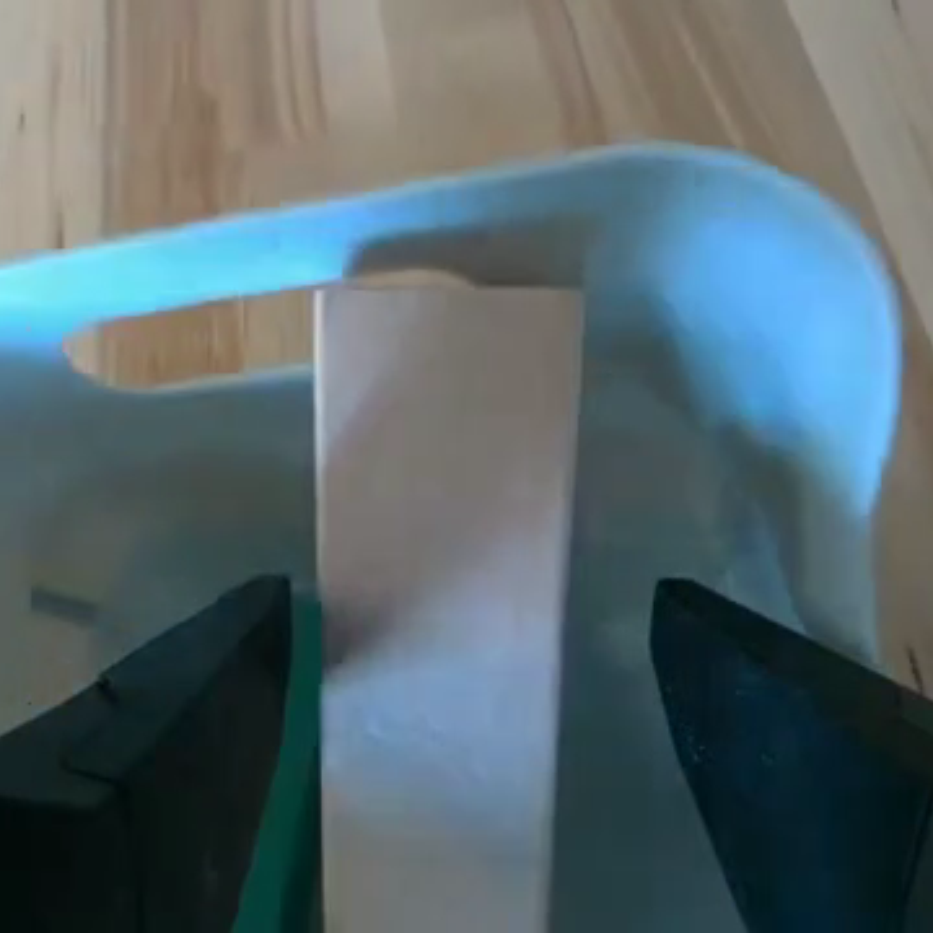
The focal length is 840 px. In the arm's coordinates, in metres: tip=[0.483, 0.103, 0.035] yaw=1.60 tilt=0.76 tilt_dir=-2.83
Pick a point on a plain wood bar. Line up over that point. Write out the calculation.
Plain wood bar: at (447, 597)
Going straight down, the gripper lands at: (487, 620)
Offset right in the picture ≈ -0.003 m
Offset up in the picture ≈ 0.001 m
Picture right, in the arm's axes = (cos(yaw), sin(yaw)) = (cos(1.60), sin(1.60)) = (-0.029, 1.000)
Picture up, in the arm's axes = (-sin(yaw), cos(yaw)) = (-1.000, -0.029)
Move = offset right * picture right + offset up * picture up = -0.003 * (-0.029, 1.000) + 0.001 * (-1.000, -0.029) = (-0.001, -0.003) m
Goal = tip + move = (0.483, 0.103) + (-0.001, -0.003) = (0.482, 0.100) m
Distance to move = sqrt((-0.001)^2 + (-0.003)^2) = 0.003 m
Lined up before the move (within 0.02 m)? 0.003 < 0.02, so yes
